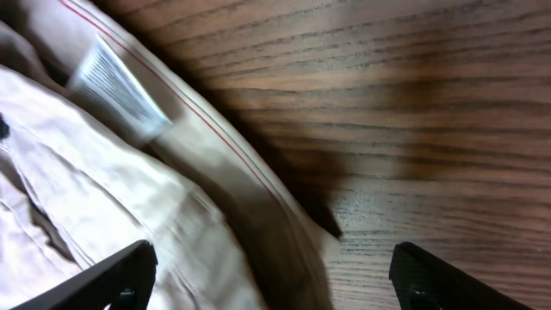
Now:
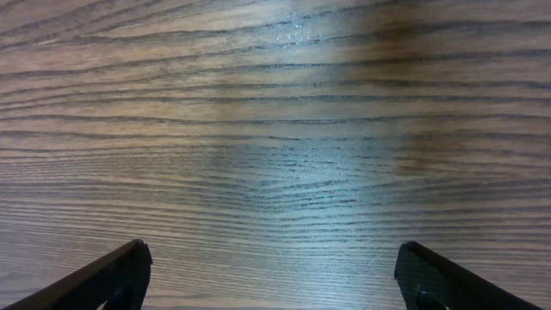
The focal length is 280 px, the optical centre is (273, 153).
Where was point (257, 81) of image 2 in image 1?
[319, 136]
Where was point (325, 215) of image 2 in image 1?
[370, 262]
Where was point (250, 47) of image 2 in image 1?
[315, 107]
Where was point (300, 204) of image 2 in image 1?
[347, 249]
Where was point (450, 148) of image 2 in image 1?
[503, 213]
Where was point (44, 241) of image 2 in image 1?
hidden
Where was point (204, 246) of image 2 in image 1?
hidden
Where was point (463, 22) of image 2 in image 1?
[522, 102]
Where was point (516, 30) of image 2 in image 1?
out of view
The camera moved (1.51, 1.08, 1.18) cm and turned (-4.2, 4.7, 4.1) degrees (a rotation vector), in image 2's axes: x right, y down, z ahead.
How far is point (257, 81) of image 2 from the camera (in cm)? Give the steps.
In image 1: (319, 136)
Lens distortion: small
Corrected for the turn = (319, 136) rotated by (4.2, -4.7, -4.1) degrees = (294, 113)
Parallax in x = 294 - 257 = 37 px
Pixels from centre = 294 - 273 = 21 px
Depth = (focal length * move right - pixels from centre * move ahead) / parallax = (280 * 1.51 - 21 * 1.18) / 37 = (422.8 - 24.78) / 37 = 398.02 / 37 = 10.8 cm
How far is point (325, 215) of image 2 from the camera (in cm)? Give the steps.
In image 1: (370, 262)
Lens distortion: small
Corrected for the turn = (370, 262) rotated by (4.2, -4.7, -4.1) degrees = (349, 231)
Parallax in x = 349 - 325 = 24 px
Pixels from centre = 349 - 273 = 76 px
Depth = (focal length * move right - pixels from centre * move ahead) / parallax = (280 * 1.51 - 76 * 1.18) / 24 = (422.8 - 89.68) / 24 = 333.12 / 24 = 13.9 cm
